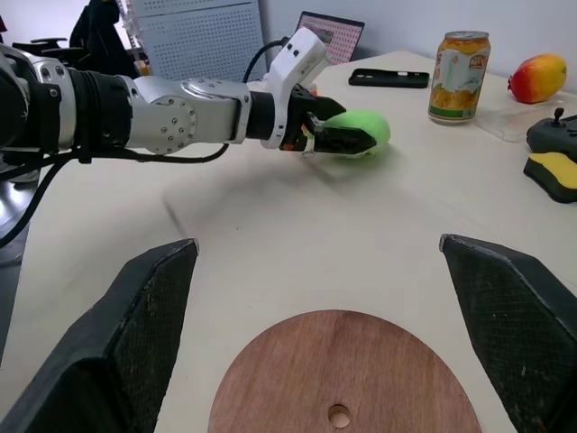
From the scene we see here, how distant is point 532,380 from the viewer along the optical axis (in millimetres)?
65

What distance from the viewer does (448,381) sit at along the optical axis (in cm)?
19.3

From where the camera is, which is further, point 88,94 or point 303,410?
point 88,94

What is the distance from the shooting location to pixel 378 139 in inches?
16.47

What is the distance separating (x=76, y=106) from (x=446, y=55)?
44.8 centimetres

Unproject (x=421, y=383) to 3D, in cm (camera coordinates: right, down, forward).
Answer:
(7.6, 9.2, 19.4)

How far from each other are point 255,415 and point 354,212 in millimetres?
215

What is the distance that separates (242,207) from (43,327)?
202mm

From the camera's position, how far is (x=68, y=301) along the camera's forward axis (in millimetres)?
289

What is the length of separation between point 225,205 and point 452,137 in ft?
1.050

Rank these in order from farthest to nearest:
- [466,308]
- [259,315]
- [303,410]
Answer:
[259,315]
[303,410]
[466,308]

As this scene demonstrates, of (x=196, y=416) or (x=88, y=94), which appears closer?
(x=196, y=416)

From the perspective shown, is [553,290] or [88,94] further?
[88,94]

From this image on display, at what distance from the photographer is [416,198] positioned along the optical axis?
0.367m

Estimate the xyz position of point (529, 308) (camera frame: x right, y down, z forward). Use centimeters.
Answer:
(4.6, 1.7, 6.6)

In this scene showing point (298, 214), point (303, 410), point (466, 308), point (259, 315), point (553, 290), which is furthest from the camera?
point (298, 214)

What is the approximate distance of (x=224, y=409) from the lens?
7.66 inches

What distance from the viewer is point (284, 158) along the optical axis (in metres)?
0.454

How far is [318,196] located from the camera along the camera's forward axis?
0.378 meters

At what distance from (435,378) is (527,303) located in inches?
6.02

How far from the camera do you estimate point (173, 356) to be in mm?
81

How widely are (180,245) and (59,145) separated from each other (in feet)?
0.776

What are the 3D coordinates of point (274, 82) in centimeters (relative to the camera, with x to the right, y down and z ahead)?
(-0.9, -13.7, 36.6)
